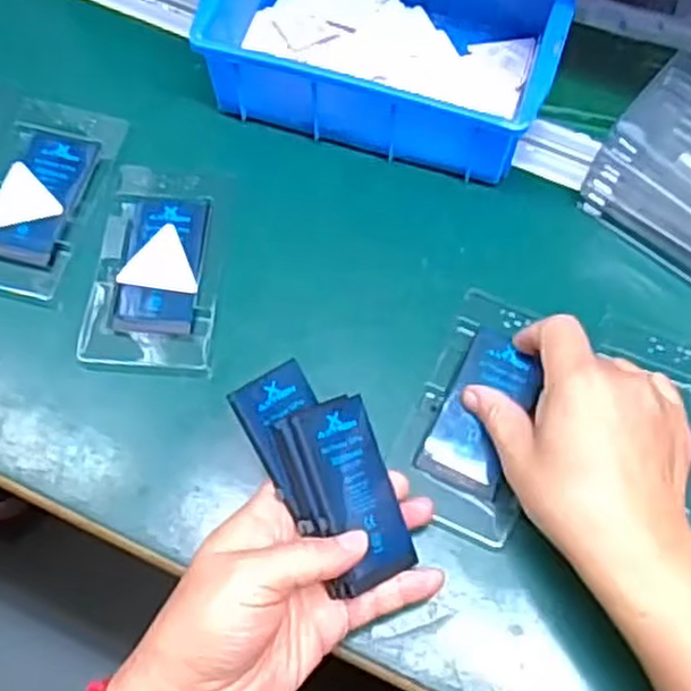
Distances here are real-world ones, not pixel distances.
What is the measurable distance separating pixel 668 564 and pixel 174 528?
236mm

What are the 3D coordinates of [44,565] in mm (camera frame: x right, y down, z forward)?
(-432, 317, 1206)

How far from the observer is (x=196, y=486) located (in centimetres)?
43.5

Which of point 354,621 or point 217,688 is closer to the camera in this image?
point 217,688

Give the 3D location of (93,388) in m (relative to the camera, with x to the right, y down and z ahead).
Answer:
(-0.136, 0.023, 0.453)

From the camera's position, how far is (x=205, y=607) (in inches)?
13.34

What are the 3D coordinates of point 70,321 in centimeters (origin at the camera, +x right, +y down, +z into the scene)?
(-15.2, -1.3, 46.5)

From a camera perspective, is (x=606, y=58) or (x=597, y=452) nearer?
(x=597, y=452)

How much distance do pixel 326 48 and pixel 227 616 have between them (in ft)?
1.126

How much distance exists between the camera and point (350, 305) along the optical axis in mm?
472

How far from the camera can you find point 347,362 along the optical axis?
0.457m

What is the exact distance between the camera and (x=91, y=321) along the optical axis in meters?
0.464

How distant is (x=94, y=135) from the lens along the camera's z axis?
0.511 meters

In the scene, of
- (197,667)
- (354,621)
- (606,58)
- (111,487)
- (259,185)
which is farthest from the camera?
(606,58)

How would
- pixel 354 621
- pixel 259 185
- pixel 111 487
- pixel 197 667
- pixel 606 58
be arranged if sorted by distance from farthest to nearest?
pixel 606 58, pixel 259 185, pixel 111 487, pixel 354 621, pixel 197 667

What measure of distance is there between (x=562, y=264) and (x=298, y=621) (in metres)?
0.245

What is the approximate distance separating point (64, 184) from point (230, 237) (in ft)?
0.347

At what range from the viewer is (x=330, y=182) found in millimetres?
504

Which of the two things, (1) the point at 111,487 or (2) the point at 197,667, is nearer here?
(2) the point at 197,667

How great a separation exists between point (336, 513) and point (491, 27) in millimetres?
333

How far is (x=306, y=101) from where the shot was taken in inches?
18.97

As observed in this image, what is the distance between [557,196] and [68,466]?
316 mm

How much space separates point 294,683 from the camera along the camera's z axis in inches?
14.35
